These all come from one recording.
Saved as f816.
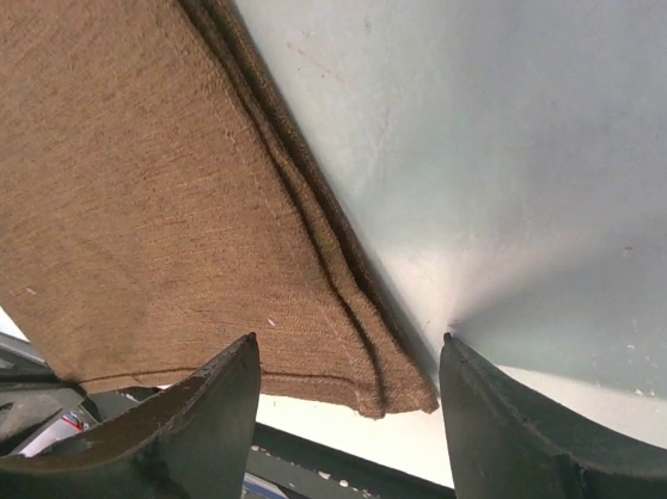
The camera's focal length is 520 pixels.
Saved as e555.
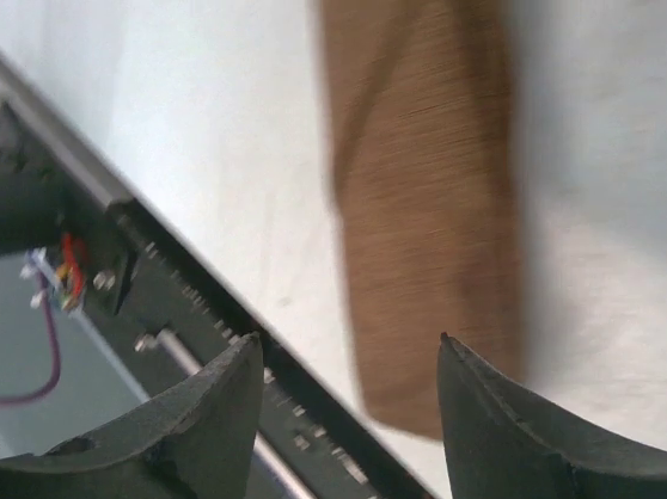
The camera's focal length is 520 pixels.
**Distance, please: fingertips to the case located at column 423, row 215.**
7.7 centimeters

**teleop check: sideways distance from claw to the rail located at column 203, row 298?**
Left: 9.6 centimeters

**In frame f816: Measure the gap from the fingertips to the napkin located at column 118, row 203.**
10.4 centimeters

